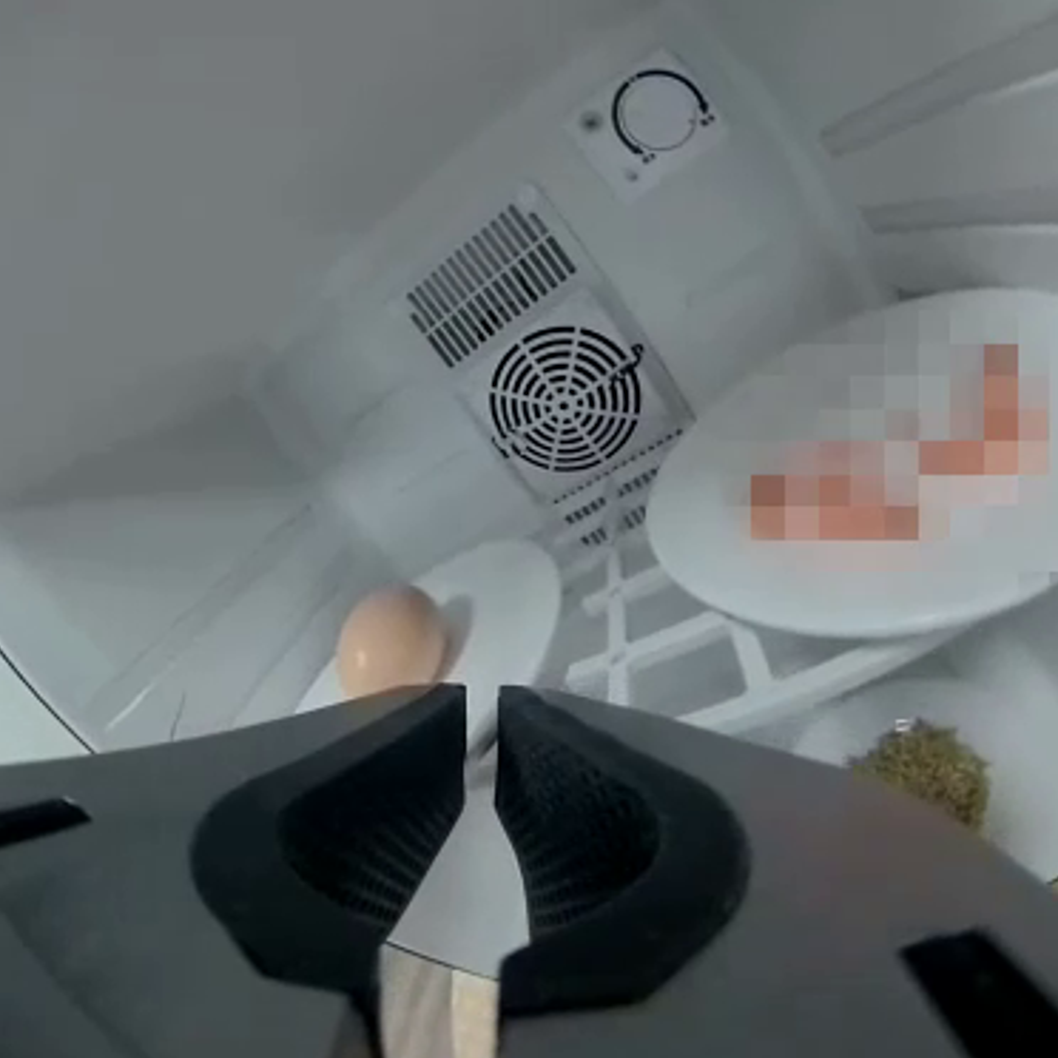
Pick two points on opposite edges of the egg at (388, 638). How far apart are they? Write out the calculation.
Physical span ≈ 4.5 cm
Endpoints: (336, 648), (451, 628)
Apparent span = √((451 - 336)² + (648 - 628)²) = 117 px
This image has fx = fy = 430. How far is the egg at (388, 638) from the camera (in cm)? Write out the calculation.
Distance from the camera = focal length · physical span / apparent span = 430 · 4.5 / 117 = 16.5 cm
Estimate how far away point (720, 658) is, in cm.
9.1
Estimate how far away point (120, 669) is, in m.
0.146
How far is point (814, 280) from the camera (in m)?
0.167
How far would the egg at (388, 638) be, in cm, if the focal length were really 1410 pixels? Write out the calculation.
Distance from the camera = focal length · physical span / apparent span = 1410 · 4.5 / 117 = 54.2 cm
